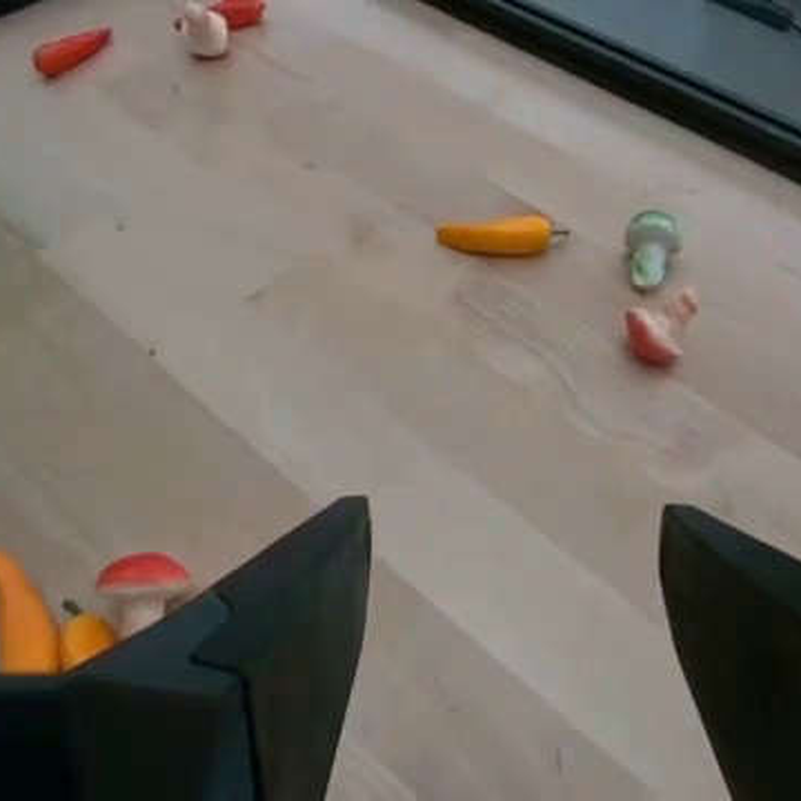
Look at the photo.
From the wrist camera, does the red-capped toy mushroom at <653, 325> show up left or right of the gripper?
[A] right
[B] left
[A]
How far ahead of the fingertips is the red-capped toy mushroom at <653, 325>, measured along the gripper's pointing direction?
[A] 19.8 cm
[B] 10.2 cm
[A]
